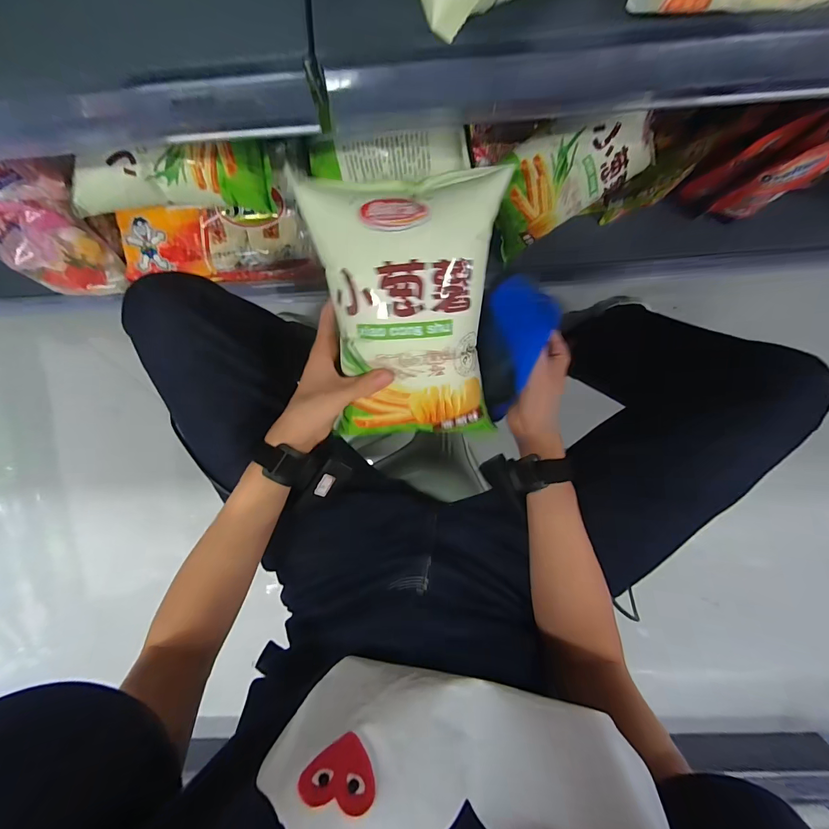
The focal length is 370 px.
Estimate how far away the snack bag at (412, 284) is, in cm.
32.7
